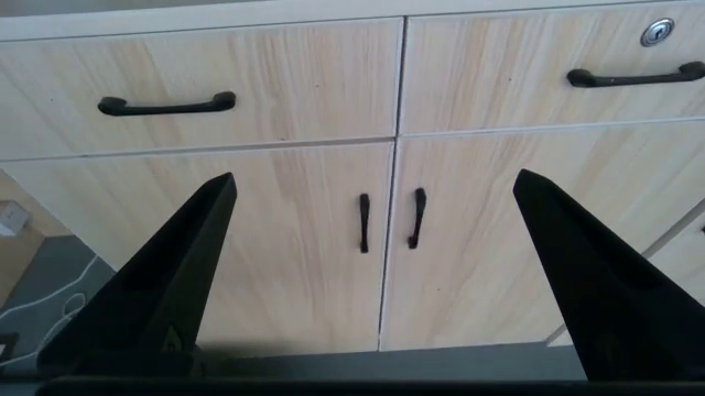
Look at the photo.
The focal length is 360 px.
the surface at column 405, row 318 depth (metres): 0.865
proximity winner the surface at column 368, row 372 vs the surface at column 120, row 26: surface at column 120, row 26
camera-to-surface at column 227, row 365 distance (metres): 1.075
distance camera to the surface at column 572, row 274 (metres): 0.093
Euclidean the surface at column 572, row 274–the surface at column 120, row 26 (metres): 0.338
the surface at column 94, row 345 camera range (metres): 0.062
